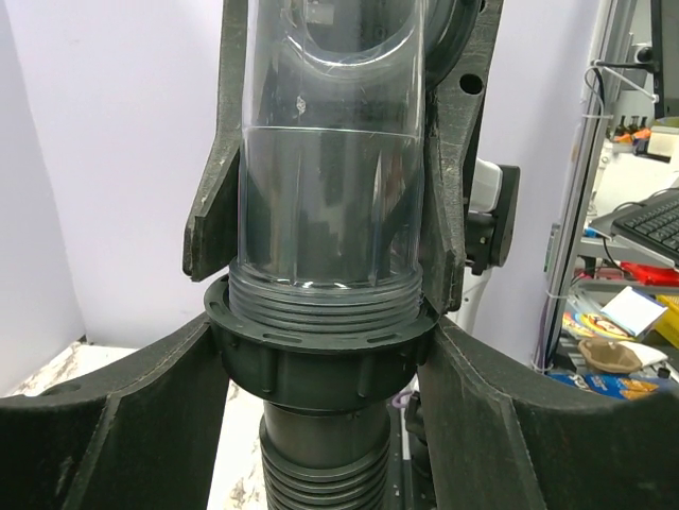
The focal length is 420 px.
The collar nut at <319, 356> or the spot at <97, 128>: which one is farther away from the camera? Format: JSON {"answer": "spot at <97, 128>"}
